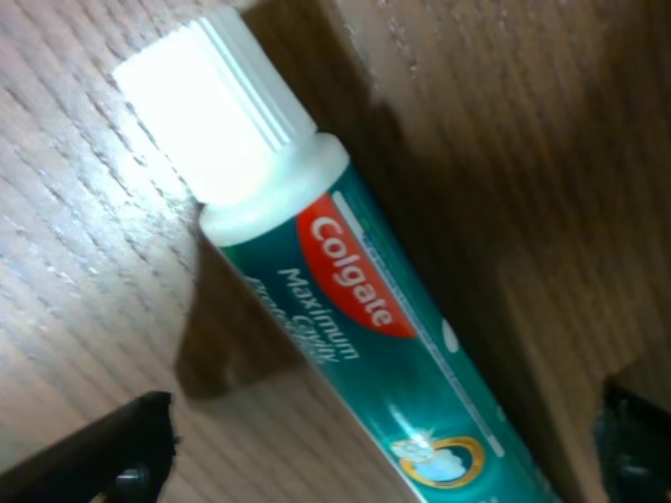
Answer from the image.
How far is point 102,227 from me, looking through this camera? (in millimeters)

roughly 85 millimeters

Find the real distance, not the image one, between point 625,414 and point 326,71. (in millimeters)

roughly 79 millimeters

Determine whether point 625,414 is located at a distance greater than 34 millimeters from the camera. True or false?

true

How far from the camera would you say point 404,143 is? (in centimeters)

roughly 7.0 centimeters

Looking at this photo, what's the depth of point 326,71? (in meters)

roughly 0.067 meters

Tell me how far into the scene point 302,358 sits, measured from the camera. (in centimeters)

roughly 9.5 centimeters

